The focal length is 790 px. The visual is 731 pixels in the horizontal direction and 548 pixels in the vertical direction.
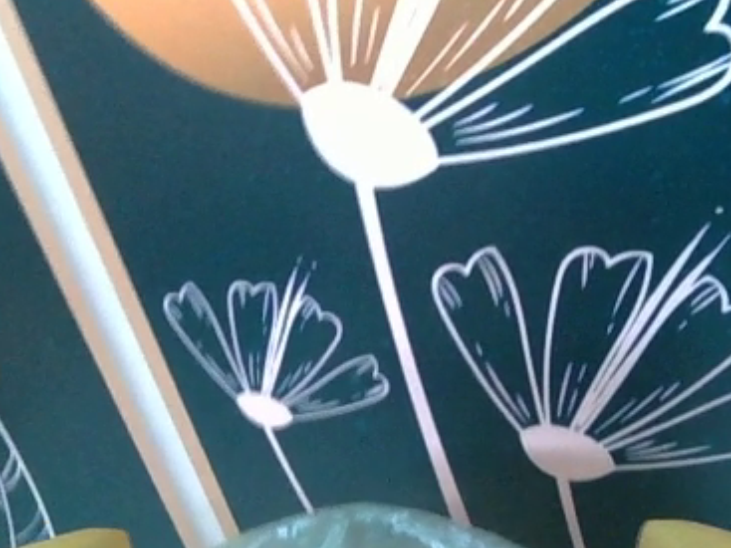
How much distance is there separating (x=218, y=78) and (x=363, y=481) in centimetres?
21.3

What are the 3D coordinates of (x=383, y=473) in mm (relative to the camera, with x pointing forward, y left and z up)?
(398, -9, -101)

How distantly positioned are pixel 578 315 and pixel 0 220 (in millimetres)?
278

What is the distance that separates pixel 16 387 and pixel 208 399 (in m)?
0.123

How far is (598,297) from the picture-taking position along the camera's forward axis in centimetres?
31.7

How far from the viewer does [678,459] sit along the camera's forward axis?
344 mm

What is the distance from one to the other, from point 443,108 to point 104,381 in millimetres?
243

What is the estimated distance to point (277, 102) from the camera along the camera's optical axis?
1.033 feet

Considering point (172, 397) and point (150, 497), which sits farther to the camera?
point (150, 497)

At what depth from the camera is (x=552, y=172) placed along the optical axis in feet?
0.974

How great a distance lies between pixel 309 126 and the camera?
316 millimetres

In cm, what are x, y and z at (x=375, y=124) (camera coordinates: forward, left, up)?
(30.7, -0.4, 5.8)

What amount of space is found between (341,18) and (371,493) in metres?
0.238

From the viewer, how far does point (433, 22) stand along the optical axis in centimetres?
28.2

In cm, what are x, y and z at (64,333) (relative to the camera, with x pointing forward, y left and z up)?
(41.3, 15.8, -3.1)

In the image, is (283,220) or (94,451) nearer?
(283,220)

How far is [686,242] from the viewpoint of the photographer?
0.296 m

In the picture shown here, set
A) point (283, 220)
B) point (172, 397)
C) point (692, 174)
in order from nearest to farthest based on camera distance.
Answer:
point (692, 174), point (283, 220), point (172, 397)

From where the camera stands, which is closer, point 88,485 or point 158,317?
point 158,317

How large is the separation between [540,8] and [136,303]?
0.235 m

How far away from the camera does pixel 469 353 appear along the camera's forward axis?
1.143 feet

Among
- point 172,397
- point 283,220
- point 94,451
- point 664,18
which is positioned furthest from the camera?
point 94,451

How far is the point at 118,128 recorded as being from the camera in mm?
342
